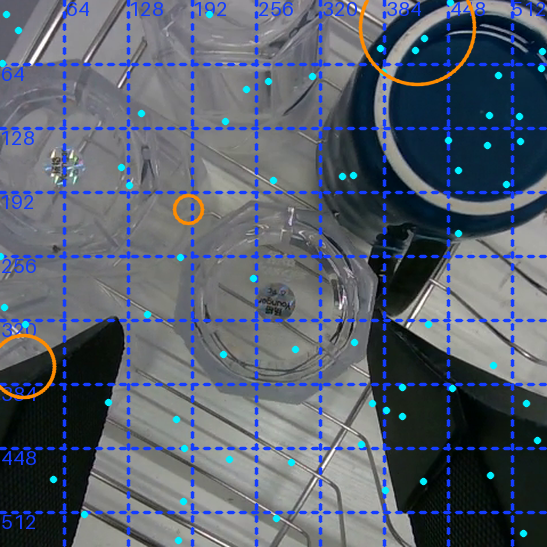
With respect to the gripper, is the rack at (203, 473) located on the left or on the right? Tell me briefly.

Left, judging by the image.

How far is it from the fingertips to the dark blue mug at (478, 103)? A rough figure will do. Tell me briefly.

Around 11 cm, I'd say.

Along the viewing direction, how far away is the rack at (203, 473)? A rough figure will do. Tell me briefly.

About 26 cm.

